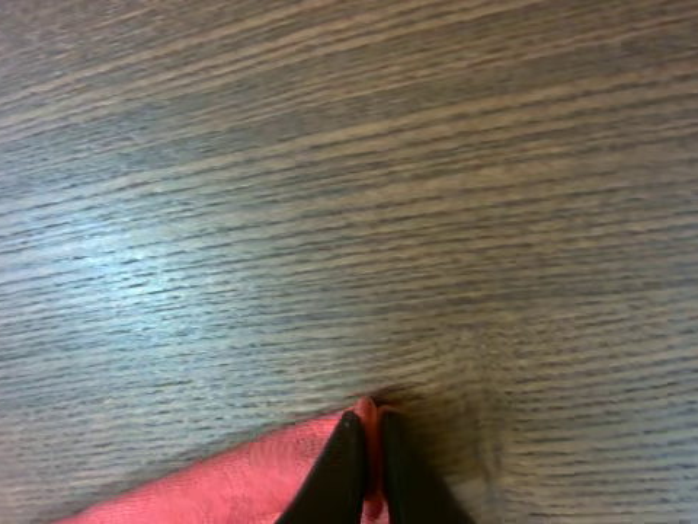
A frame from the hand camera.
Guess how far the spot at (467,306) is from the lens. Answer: Approx. 3.6 inches.
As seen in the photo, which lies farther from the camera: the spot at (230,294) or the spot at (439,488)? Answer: The spot at (230,294).
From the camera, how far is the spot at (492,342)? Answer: Approx. 3.6 inches.
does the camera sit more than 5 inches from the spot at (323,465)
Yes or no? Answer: No.
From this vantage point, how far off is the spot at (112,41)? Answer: Approx. 4.3 inches.
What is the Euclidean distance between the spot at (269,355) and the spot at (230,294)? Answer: Approx. 0.6 inches.
